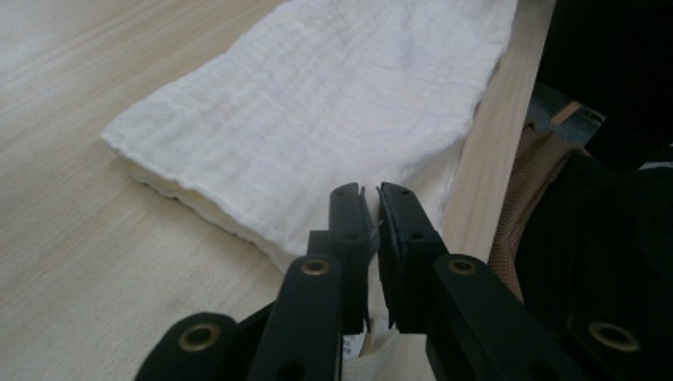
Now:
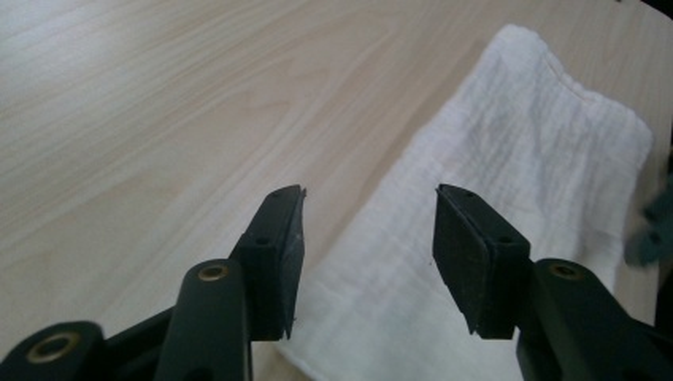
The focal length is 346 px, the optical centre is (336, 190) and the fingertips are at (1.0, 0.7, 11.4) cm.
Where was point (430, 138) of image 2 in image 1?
[293, 4]
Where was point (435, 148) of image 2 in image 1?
[297, 9]
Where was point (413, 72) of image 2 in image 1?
out of view
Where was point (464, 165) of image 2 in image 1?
[324, 23]
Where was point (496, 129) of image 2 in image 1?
[363, 6]
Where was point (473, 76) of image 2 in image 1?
out of view
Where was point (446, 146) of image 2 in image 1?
[307, 8]
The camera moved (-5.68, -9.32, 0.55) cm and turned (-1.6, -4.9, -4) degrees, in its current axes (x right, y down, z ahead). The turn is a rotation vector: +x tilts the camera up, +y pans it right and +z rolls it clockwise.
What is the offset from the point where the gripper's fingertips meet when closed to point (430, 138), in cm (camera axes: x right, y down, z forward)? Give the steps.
In image 1: (293, 4)
Lens distortion: small
Without the rotation = (293, 4) rotated by (1.6, 4.9, 4) degrees = (336, -9)
Parallax in y = -9 − 138 = -147 px
Pixels from centre = -9 − 190 = -199 px
Depth = (focal length × move down − pixels from centre × move ahead) ÷ parallax = (346 × (-9.32) − (-199) × 0.55) ÷ (-147) = (-3224.72 − (-109.45)) ÷ (-147) = -3115.27 ÷ (-147) = 21.2 cm
Right of the camera = (x − centre x) × depth ÷ focal length = (430 − 336) × 21.2 ÷ 346 = 5.8 cm
Down from the camera = (y − centre y) × depth ÷ focal length = (138 − 190) × 21.2 ÷ 346 = -3.2 cm
From the fingertips = (right, down, depth) − fingertips = (5.8, -3.2, 21.2) − (1.0, 0.7, 11.4) = (4.8, -3.9, 9.8) cm
Would the fingertips close on that exact spot? no
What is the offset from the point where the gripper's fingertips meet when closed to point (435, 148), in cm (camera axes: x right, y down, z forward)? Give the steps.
In image 1: (297, 9)
Lens distortion: small
Without the rotation = (297, 9) rotated by (1.6, 4.9, 4) degrees = (340, -4)
Parallax in y = -4 − 148 = -152 px
Pixels from centre = -4 − 190 = -194 px
Depth = (focal length × move down − pixels from centre × move ahead) ÷ parallax = (346 × (-9.32) − (-194) × 0.55) ÷ (-152) = (-3224.72 − (-106.7)) ÷ (-152) = -3118.02 ÷ (-152) = 20.5 cm
Right of the camera = (x − centre x) × depth ÷ focal length = (435 − 336) × 20.5 ÷ 346 = 5.9 cm
Down from the camera = (y − centre y) × depth ÷ focal length = (148 − 190) × 20.5 ÷ 346 = -2.5 cm
From the fingertips = (right, down, depth) − fingertips = (5.9, -2.5, 20.5) − (1.0, 0.7, 11.4) = (4.9, -3.2, 9.1) cm
Would the fingertips close on that exact spot? no
